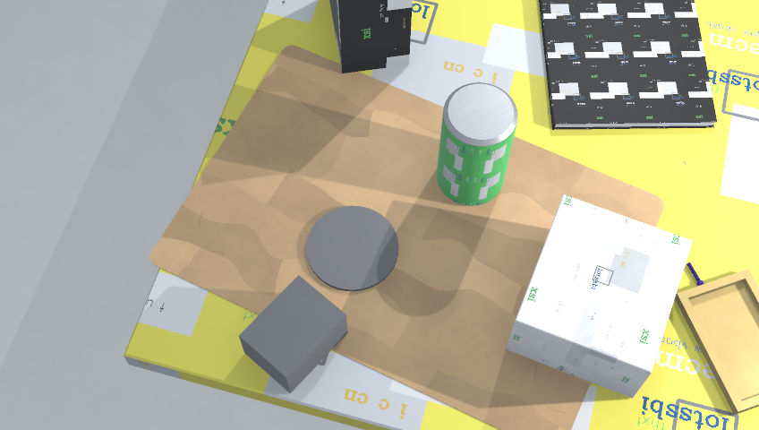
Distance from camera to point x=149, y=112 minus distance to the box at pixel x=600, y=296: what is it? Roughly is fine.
Seen from the camera, point x=149, y=112 lies further off than the box at pixel x=600, y=296 by about 128 centimetres.
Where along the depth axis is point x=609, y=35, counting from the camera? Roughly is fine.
The distance between the lens and point x=609, y=35 is 110 centimetres.
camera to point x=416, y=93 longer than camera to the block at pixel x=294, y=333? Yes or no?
yes
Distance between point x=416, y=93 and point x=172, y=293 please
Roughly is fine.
Between point x=416, y=93 and point x=172, y=293, the distance is 32 centimetres.
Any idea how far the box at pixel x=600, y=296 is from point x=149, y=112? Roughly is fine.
As the crow flies, the box at pixel x=600, y=296 to point x=149, y=112 is 147 centimetres.
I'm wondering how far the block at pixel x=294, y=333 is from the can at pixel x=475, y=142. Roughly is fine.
The can at pixel x=475, y=142 and the block at pixel x=294, y=333 are 23 centimetres apart.
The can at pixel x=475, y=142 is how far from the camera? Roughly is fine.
The can at pixel x=475, y=142 sits 92 centimetres from the camera.
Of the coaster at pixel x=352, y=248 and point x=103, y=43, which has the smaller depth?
Of the coaster at pixel x=352, y=248 and point x=103, y=43, the one in front from the camera's view is the coaster at pixel x=352, y=248.
